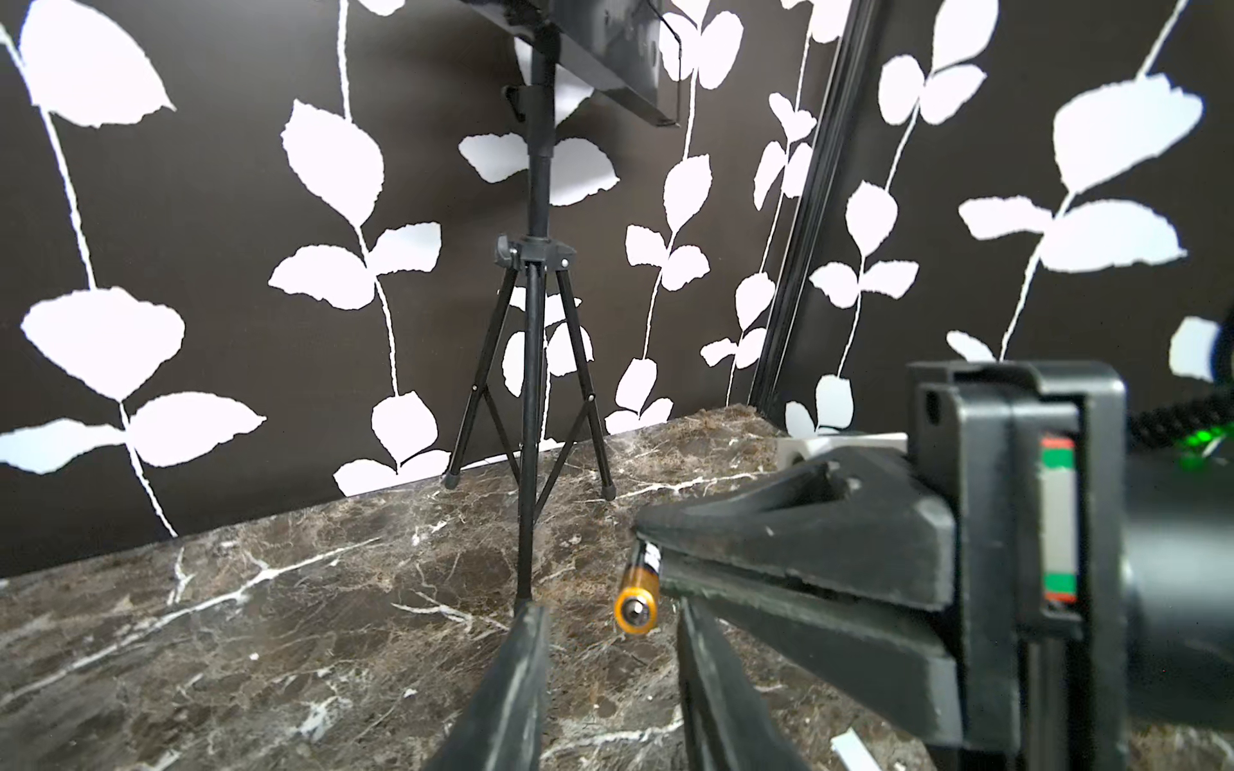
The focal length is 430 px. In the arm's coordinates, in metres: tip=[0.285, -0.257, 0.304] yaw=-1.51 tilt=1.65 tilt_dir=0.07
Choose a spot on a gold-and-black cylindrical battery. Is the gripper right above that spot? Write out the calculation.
Gold-and-black cylindrical battery: pixel (637, 595)
Where the gripper would land: below the picture
Gap right in the picture: about 0.010 m
Gap up in the picture: about 0.015 m
Picture right, in the arm's axes = (cos(yaw), sin(yaw)) = (cos(-1.51), sin(-1.51)) = (0.061, -0.998)
Picture up, in the arm's axes = (-sin(yaw), cos(yaw)) = (0.998, 0.061)
Move = gap right * picture right + gap up * picture up = 0.010 * (0.061, -0.998) + 0.015 * (0.998, 0.061) = (0.016, -0.009) m
New position = tip + move = (0.285, -0.257) + (0.016, -0.009) = (0.301, -0.266) m
Length of the move = sqrt(0.016^2 + (-0.009)^2) = 0.018 m
Lined up (within 0.02 m)? 0.018 < 0.02, so yes
